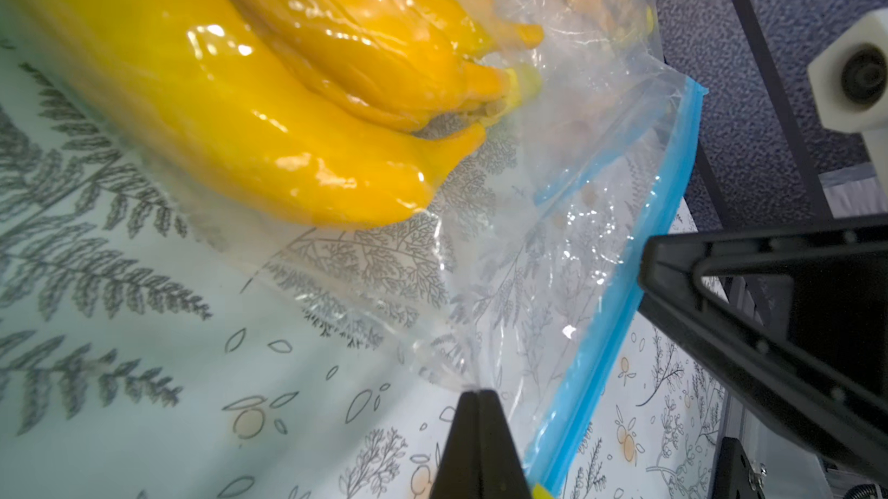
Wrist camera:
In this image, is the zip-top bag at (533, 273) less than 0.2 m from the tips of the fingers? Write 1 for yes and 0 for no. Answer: 1
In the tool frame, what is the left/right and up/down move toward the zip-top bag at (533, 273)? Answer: 0.032 m right and 0.033 m down
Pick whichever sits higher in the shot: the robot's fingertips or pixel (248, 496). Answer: the robot's fingertips
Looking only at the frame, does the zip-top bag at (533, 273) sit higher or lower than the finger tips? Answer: higher
